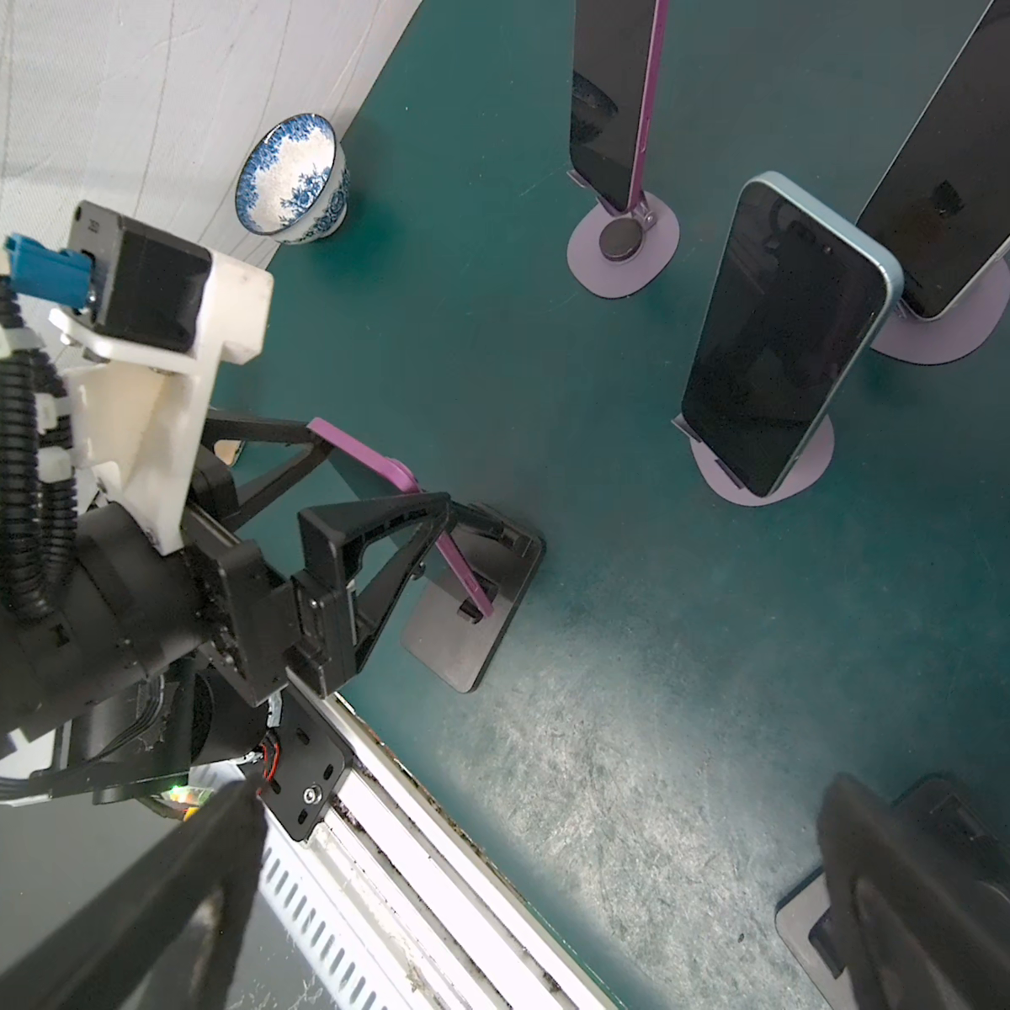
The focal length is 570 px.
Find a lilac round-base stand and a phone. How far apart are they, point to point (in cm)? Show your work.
Lilac round-base stand: pixel (914, 342), depth ≈ 34.6 cm
Phone: pixel (808, 282), depth ≈ 22.0 cm
Difference across the image ≈ 12.7 cm
Depth difference = 34.6 - 22.0 = 12.6 cm
Total distance = sqrt(difference across the image^2 + depth difference^2) = sqrt(12.7^2 + 12.6^2) = 17.9 cm
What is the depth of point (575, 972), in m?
0.332
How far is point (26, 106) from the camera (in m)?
0.431
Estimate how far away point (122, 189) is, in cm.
50.0
